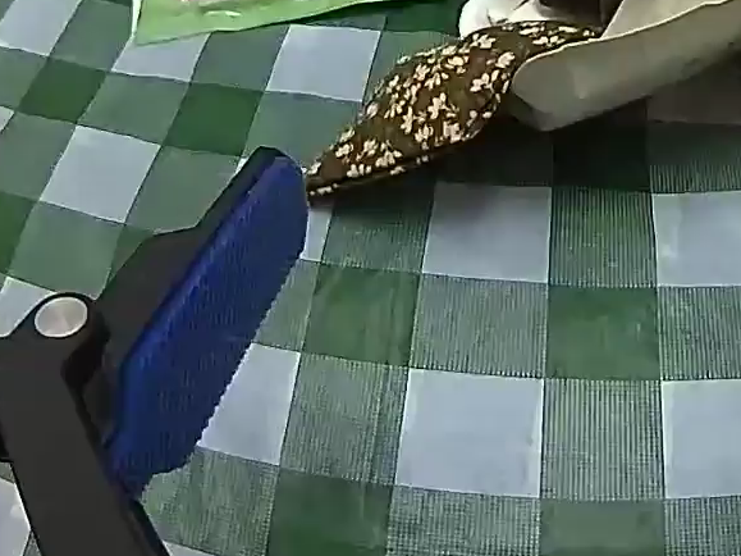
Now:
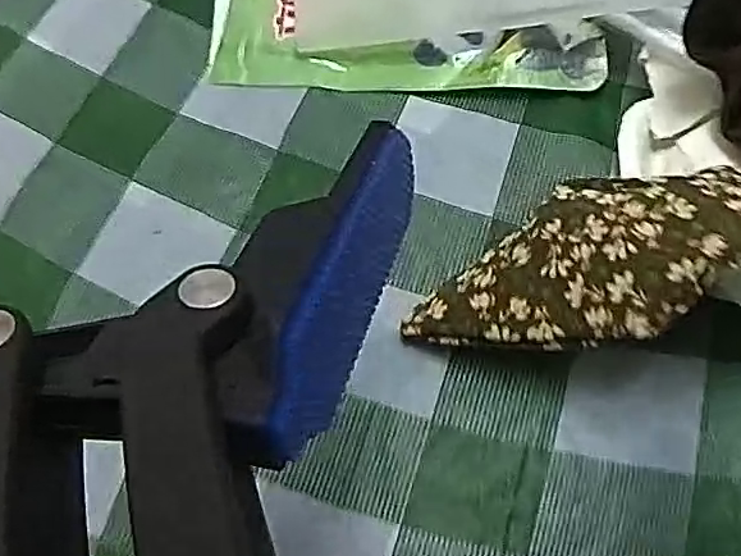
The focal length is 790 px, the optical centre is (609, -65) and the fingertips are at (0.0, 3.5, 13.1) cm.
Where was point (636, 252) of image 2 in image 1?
[448, 78]
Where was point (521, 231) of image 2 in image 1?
[374, 96]
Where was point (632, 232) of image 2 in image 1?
[446, 66]
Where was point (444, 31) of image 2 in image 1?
out of view
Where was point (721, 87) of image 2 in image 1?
out of view
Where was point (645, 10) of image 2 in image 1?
out of view
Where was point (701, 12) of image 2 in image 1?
out of view
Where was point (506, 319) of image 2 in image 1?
[360, 158]
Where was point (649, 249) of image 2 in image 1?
[458, 74]
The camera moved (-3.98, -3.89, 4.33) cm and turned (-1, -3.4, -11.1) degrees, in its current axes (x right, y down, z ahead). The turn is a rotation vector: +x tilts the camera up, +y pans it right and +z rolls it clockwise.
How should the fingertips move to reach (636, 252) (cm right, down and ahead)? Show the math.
Same point in image 1: (448, 78)
Lens distortion: significant, but it mostly cancels in the depth
With the camera's turn undone = (448, 78) rotated by (1, 3.4, 11.1) degrees = (474, 34)
Parallax in y = 34 - 252 = -218 px
Pixels from centre = 34 - (-65) = 99 px
Depth = (focal length * move down - pixels from centre * move ahead) / parallax = (790 * (-3.89) - 99 * 4.33) / (-218) = (-3073.1 - 428.67) / (-218) = -3501.77 / (-218) = 16.1 cm
Right of the camera ~ 0.6 cm
Down from the camera ~ 6.9 cm
From the fingertips = (right, down, depth) - fingertips = (0.6, 6.9, 16.1) - (0.0, 3.5, 13.1) = (0.6, 3.4, 3.0) cm
If I closed now, would that point be between the fingertips? no
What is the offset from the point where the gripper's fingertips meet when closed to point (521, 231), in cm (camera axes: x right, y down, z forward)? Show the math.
Same point in image 1: (374, 96)
Lens distortion: significant, but it mostly cancels in the depth
With the camera's turn undone = (374, 96) rotated by (1, 3.4, 11.1) degrees = (400, 36)
Parallax in y = 36 - 231 = -195 px
Pixels from centre = 36 - (-65) = 101 px
Depth = (focal length * move down - pixels from centre * move ahead) / parallax = (790 * (-3.89) - 101 * 4.33) / (-195) = (-3073.1 - 437.33) / (-195) = -3510.43 / (-195) = 18.0 cm
Right of the camera ~ -2.1 cm
Down from the camera ~ 7.1 cm
From the fingertips = (right, down, depth) - fingertips = (-2.1, 7.1, 18.0) - (0.0, 3.5, 13.1) = (-2.1, 3.6, 4.9) cm
If I closed now, would that point be between the fingertips? no
